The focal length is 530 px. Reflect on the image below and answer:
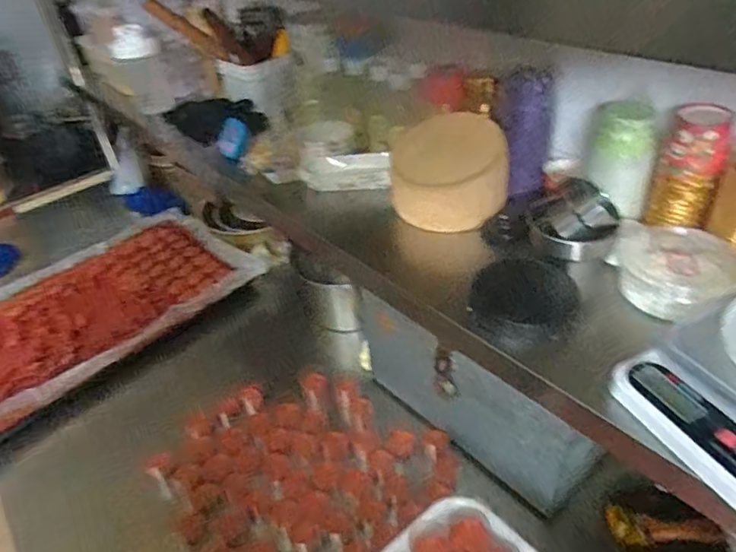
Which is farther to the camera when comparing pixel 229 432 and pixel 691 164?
pixel 229 432

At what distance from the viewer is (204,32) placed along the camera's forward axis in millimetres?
1049

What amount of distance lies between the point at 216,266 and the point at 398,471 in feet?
2.052

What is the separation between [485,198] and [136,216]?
1.143 meters

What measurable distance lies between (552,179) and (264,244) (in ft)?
2.268

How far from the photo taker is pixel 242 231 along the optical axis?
119.4 centimetres

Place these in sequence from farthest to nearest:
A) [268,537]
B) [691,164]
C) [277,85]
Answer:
1. [277,85]
2. [268,537]
3. [691,164]

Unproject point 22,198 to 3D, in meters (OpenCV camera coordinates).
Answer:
(-0.962, -0.215, 1.489)

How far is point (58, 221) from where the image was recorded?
151.6 cm

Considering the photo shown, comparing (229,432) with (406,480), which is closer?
(406,480)

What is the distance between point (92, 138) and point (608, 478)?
1.646 meters

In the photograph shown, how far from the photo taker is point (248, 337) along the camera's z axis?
1.145 m

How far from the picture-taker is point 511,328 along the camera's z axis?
0.548m

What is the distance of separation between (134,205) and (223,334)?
62.6cm

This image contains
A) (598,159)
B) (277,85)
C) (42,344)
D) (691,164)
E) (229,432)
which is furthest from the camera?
(42,344)

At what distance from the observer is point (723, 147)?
20.69 inches

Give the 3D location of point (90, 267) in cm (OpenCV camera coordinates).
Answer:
(-61.7, -1.9, 118.9)

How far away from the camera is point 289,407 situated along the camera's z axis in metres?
0.869

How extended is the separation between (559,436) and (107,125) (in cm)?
144.0

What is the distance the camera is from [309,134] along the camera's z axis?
0.843 m

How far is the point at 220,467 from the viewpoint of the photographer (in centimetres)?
78.8

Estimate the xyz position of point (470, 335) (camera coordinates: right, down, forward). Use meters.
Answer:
(0.107, 0.062, 0.558)

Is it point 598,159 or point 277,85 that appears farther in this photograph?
point 277,85
